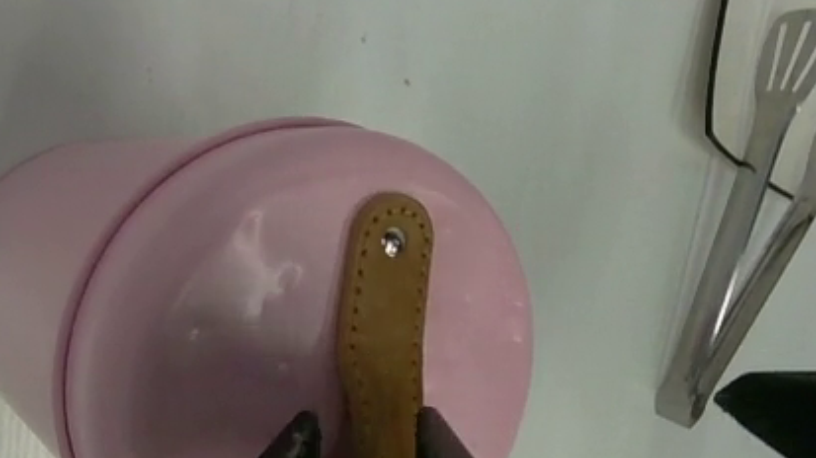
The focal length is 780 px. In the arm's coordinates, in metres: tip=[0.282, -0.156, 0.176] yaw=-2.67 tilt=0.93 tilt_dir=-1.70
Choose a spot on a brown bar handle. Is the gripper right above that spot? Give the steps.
Brown bar handle: at (378, 346)
Going straight down, the gripper lands at: (347, 421)
Offset right in the picture ~ 0.007 m
Offset up in the picture ~ 0.014 m
Picture right, in the arm's axes = (cos(yaw), sin(yaw)) = (cos(-2.67), sin(-2.67)) = (-0.891, -0.454)
Picture up, in the arm's axes = (-sin(yaw), cos(yaw)) = (0.454, -0.891)
Move = offset right * picture right + offset up * picture up = 0.007 * (-0.891, -0.454) + 0.014 * (0.454, -0.891) = (0.000, -0.016) m
New position = tip + move = (0.282, -0.156) + (0.000, -0.016) = (0.282, -0.172) m
Distance to move = sqrt(0.000**2 + (-0.016)**2) = 0.016 m
Lined up (within 0.02 m)? 0.016 < 0.02, so yes
